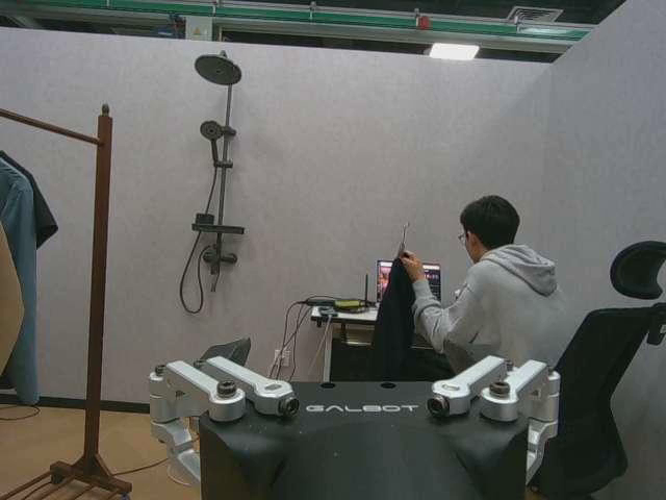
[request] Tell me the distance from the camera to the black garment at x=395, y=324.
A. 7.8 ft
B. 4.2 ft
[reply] B
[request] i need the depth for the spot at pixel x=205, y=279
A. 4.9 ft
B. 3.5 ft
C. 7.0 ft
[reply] C
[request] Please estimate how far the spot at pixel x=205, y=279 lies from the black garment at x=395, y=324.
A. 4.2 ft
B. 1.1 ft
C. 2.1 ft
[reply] A
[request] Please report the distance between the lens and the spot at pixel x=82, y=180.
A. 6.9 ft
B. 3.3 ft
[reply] A
